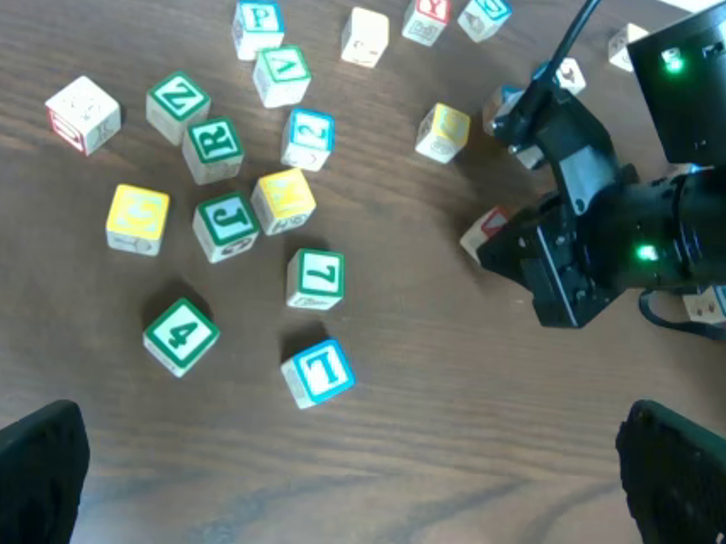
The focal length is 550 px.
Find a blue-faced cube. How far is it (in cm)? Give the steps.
Location: (308, 128)
Edge pixels: (283, 134), (333, 145)
Apparent span = √((333 - 283)² + (145 - 134)²) = 51 px
Actual span ≈ 3.5 cm
Distance from the camera = focal length · actual span / apparent span = 550 · 3.5 / 51 = 37.7 cm
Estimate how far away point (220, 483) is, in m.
0.314
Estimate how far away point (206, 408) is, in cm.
32.6
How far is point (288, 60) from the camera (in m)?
0.397
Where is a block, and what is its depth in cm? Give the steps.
Location: (82, 109)
Edge pixels: (62, 136), (104, 94)
Apparent span = √((104 - 62)² + (136 - 94)²) = 59 px
Actual span ≈ 3.8 cm
Distance from the camera = focal length · actual span / apparent span = 550 · 3.8 / 59 = 35.4 cm
